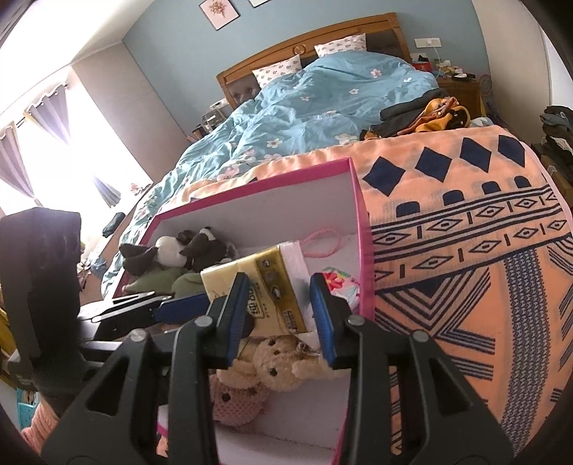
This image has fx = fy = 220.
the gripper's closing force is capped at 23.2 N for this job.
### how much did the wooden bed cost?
can't tell from the photo

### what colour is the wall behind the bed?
the wall behind the bed is a greyish blue.

### please estimate depth for the orange patterned blanket near (465, 222)
(in metres) Roughly is fine. Leave out the unit.
0.2

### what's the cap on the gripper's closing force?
the closing force is capped at 23.2 N.

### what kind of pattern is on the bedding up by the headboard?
it has a floral pattern.

